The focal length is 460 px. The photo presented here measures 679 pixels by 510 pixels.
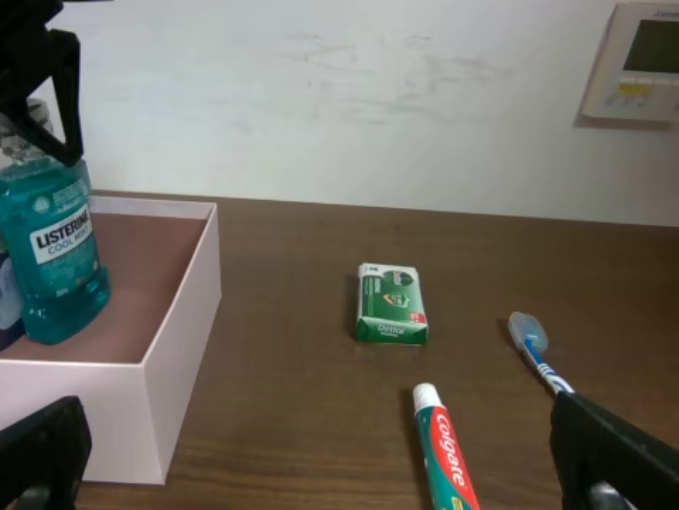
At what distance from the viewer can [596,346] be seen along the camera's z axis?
1.334ft

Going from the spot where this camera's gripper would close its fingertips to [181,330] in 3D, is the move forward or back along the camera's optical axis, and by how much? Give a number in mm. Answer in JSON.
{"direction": "forward", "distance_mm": 175}

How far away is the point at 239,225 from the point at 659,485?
1.674 ft

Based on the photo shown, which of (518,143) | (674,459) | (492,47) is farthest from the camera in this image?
(518,143)

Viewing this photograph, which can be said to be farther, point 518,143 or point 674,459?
point 518,143

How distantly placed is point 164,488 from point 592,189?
0.63 metres

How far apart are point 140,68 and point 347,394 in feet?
1.50

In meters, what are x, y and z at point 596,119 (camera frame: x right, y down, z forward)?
(0.323, -0.171, 0.597)

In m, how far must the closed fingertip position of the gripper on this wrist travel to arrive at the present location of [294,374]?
0.25

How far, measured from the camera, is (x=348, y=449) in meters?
0.29

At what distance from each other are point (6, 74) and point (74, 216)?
0.392 ft

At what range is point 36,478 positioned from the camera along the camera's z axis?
0.08 meters

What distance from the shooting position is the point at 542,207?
2.135ft

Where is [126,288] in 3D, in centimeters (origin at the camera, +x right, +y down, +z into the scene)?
(-19.5, 3.0, 40.7)

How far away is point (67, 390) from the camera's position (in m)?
0.21

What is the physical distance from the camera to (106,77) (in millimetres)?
537

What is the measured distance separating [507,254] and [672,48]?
31.3cm

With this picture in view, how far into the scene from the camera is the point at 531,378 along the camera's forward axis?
0.36 metres

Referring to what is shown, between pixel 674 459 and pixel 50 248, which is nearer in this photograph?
pixel 674 459

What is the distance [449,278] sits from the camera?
1.588 ft

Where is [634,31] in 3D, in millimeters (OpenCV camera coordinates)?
(341, -259, 551)

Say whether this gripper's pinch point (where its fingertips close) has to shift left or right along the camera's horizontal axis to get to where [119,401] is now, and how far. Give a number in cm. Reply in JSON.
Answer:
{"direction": "left", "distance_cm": 10.1}

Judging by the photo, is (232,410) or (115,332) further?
(115,332)

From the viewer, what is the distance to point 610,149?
617mm

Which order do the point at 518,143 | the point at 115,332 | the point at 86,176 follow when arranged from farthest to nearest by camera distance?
the point at 518,143
the point at 115,332
the point at 86,176

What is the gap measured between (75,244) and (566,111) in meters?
0.57

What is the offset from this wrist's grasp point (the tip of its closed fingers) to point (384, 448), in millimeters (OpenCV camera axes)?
(34, 87, 196)
